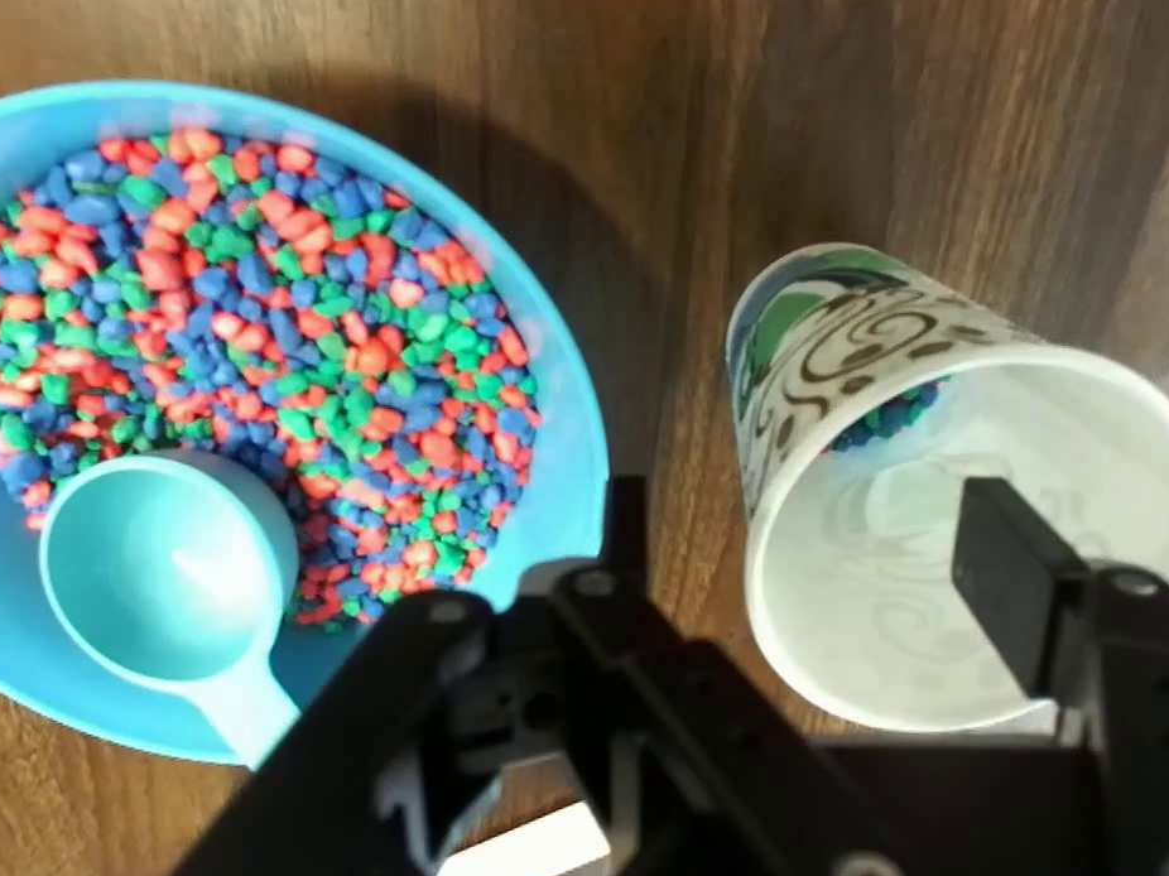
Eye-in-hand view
<question>If I drew a straight line from the teal scoop at (173, 572) to the cup at (828, 359), how long would it be?
[A] 7.2 inches
[B] 3.8 inches</question>
<answer>A</answer>
<question>Hey, how wide's the teal scoop?
[A] 2.5 inches
[B] 1.5 inches</question>
<answer>A</answer>
